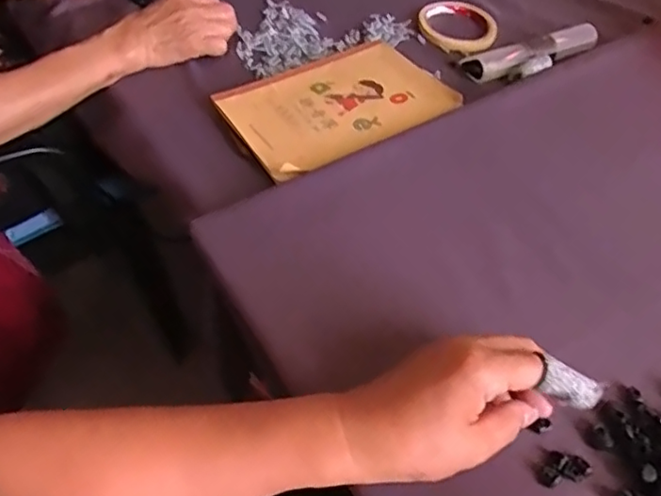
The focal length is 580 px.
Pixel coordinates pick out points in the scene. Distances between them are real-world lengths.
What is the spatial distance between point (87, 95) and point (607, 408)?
1.810ft

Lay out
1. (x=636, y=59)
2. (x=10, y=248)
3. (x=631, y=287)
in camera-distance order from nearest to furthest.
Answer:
(x=631, y=287) → (x=636, y=59) → (x=10, y=248)

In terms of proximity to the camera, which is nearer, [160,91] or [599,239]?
[599,239]

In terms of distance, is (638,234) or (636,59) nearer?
(638,234)

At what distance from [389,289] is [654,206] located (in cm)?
25.0

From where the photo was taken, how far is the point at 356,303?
458 millimetres

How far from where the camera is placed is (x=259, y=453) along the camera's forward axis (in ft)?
1.010

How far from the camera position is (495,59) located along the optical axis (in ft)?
2.079

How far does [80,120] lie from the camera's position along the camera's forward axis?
0.627 m

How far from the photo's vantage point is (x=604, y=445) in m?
0.352

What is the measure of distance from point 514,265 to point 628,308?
0.086m

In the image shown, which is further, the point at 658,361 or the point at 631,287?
the point at 631,287

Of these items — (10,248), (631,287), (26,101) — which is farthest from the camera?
(10,248)

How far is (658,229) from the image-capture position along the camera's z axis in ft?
1.601

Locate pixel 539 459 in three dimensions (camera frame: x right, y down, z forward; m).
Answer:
(0.125, 0.127, 0.349)

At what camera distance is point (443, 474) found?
0.312 metres

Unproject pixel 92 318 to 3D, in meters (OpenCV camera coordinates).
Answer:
(-0.397, 0.117, 0.973)

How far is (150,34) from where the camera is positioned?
2.024 ft

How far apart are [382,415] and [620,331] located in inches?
8.23

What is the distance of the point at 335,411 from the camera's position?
316 mm

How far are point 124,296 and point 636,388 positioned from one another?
81.1 centimetres

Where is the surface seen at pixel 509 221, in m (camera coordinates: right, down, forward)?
(0.147, -0.022, 0.478)

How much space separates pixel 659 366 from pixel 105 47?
22.67 inches
